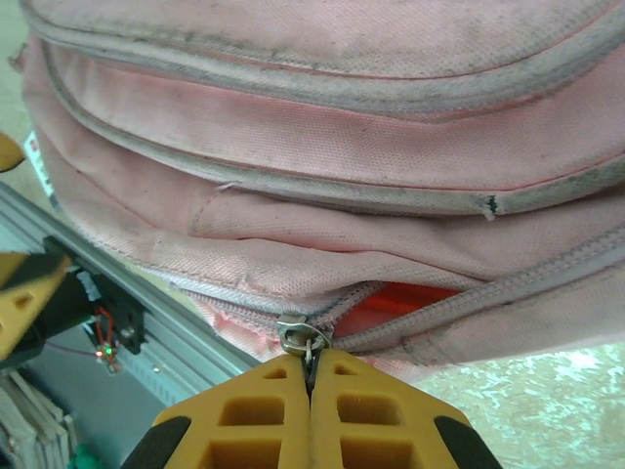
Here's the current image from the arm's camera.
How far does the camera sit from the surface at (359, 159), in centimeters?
9.1
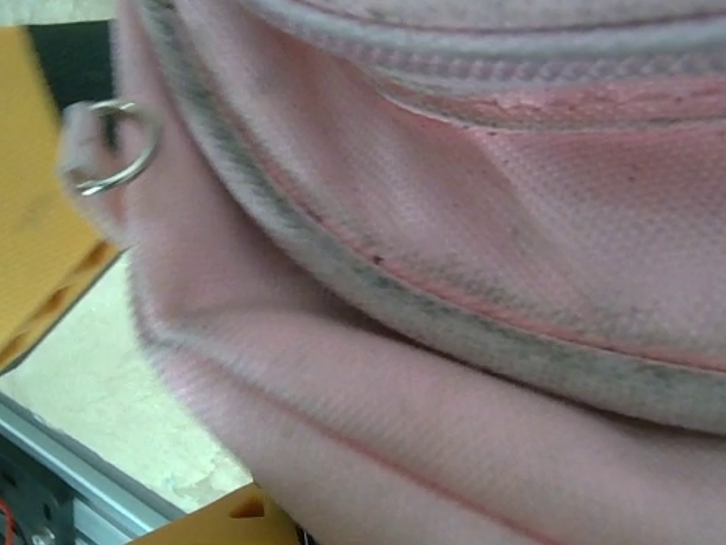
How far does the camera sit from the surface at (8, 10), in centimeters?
23.2
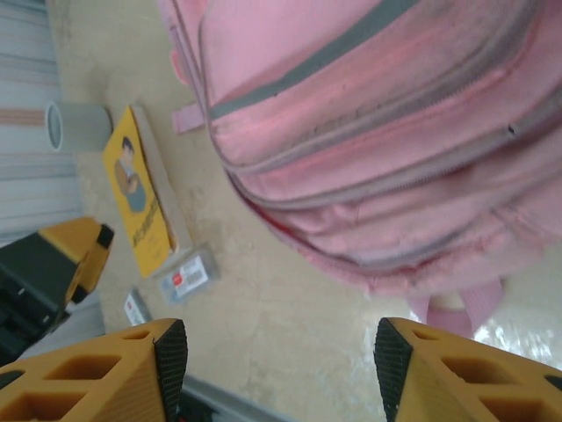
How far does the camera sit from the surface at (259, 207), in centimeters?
26.7
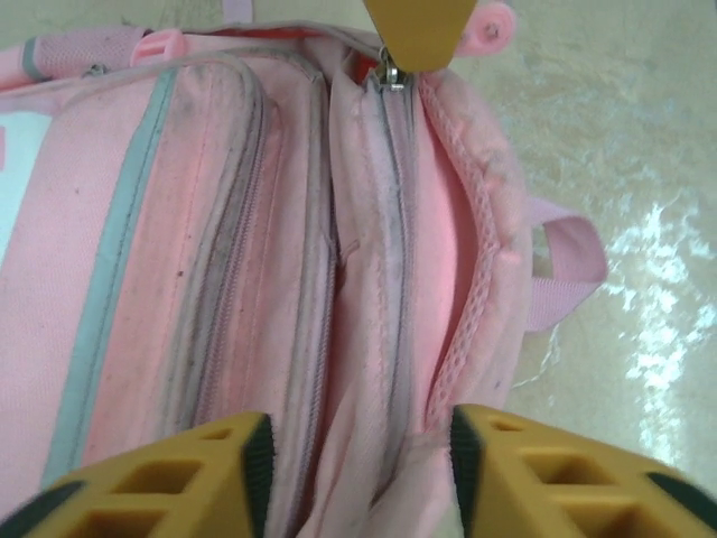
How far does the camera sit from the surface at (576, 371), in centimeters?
21.5
